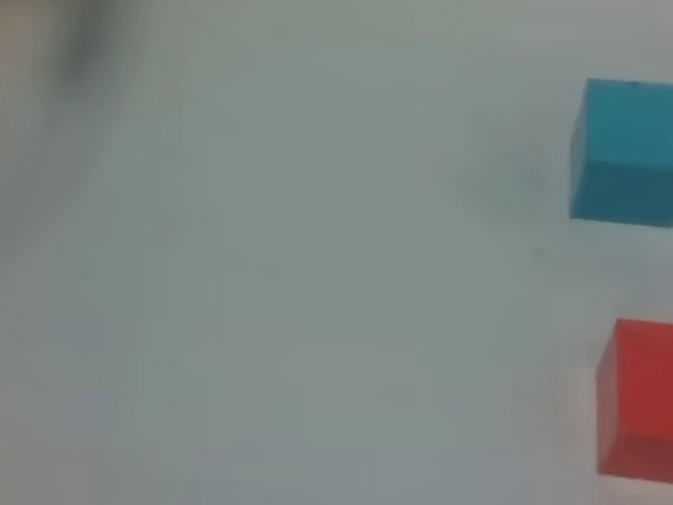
Guess how far the blue cube at pixel (635, 153) is from the lens. Round it. Answer: 16 in
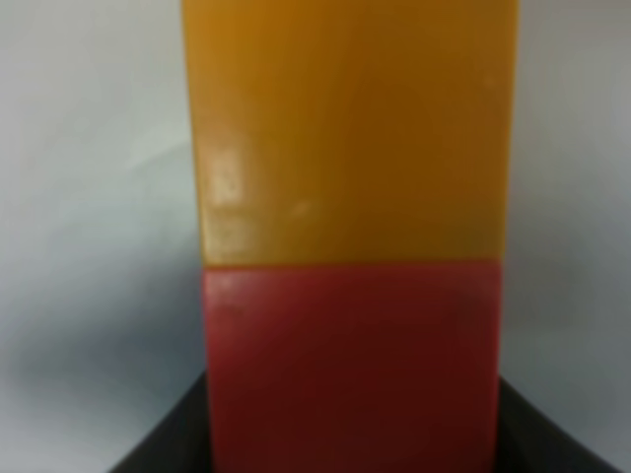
Guess how far the loose orange cube at pixel (351, 127) is from the lens. Round it. Answer: 3 in
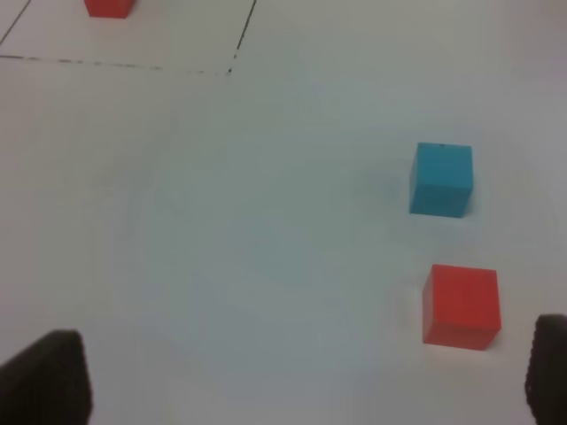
Guess how far the blue cube at pixel (441, 179) is from the lens. Round it. Answer: 16 in
